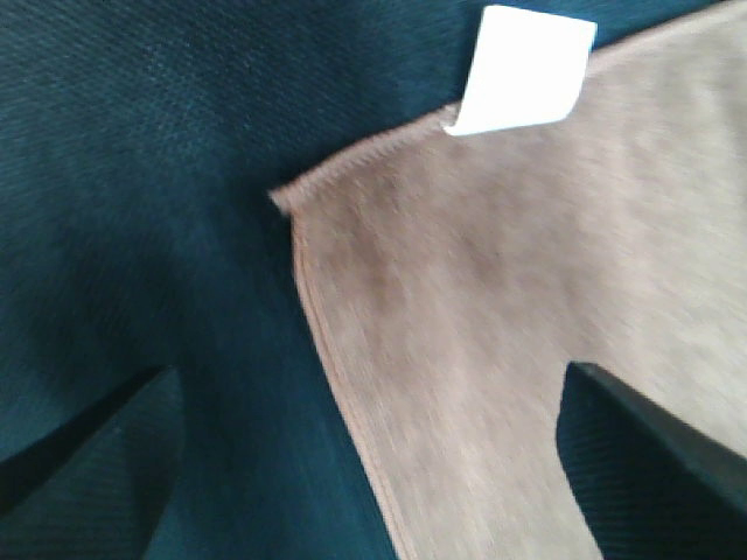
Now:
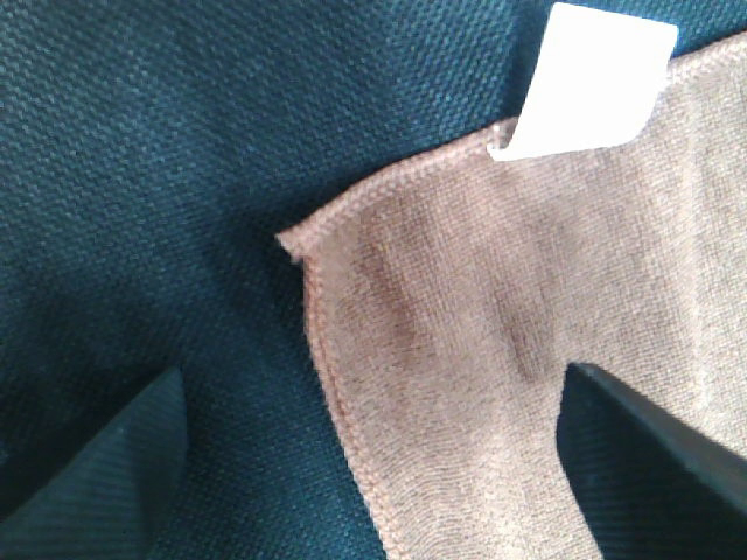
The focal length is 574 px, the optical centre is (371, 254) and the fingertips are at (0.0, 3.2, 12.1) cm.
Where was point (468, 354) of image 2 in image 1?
[431, 299]
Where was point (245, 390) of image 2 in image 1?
[245, 331]
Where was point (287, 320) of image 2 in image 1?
[279, 269]
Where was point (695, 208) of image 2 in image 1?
[622, 175]
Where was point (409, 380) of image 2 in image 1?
[382, 322]
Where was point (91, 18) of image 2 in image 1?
[117, 20]
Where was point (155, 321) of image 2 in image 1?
[170, 270]
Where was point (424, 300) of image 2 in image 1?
[393, 253]
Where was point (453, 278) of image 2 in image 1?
[418, 235]
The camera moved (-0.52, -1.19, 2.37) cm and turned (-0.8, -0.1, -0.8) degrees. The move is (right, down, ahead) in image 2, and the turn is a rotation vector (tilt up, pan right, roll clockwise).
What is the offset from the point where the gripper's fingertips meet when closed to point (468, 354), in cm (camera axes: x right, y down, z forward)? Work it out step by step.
Match in image 1: (431, 299)
Lens distortion: small
With the camera's turn undone = (431, 299) rotated by (0.8, 0.1, 0.8) degrees = (431, 292)
Disparity in y = 292 - 354 = -62 px
Pixels from centre = 292 - 254 = 38 px
Depth = (focal length · move down - pixels from centre · move ahead) / disparity = (574 · (-1.19) - 38 · 2.37) / (-62) = (-683.06 - 90.06) / (-62) = -773.12 / (-62) = 12.5 cm
Right of the camera = (x - centre x) · depth / focal length = (468 - 371) · 12.5 / 574 = 2.1 cm
Down from the camera = (y - centre y) · depth / focal length = (354 - 254) · 12.5 / 574 = 2.2 cm
From the fingertips = (right, down, depth) - fingertips = (2.1, 2.2, 12.5) - (0.0, 3.2, 12.1) = (2.1, -1.0, 0.4) cm
Is that point where the fingertips would close? maybe
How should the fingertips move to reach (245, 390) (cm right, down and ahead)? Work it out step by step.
Match in image 1: (245, 331)
Lens distortion: small
With the camera's turn undone = (245, 331) rotated by (0.8, 0.1, 0.8) degrees = (245, 321)
Disparity in y = 321 - 390 = -69 px
Pixels from centre = 321 - 254 = 67 px
Depth = (focal length · move down - pixels from centre · move ahead) / disparity = (574 · (-1.19) - 67 · 2.37) / (-69) = (-683.06 - 158.79) / (-69) = -841.85 / (-69) = 12.2 cm
Right of the camera = (x - centre x) · depth / focal length = (245 - 371) · 12.2 / 574 = -2.7 cm
Down from the camera = (y - centre y) · depth / focal length = (390 - 254) · 12.2 / 574 = 2.9 cm
From the fingertips = (right, down, depth) - fingertips = (-2.7, 2.9, 12.2) - (0.0, 3.2, 12.1) = (-2.7, -0.3, 0.1) cm
Is that point where the fingertips would close? maybe
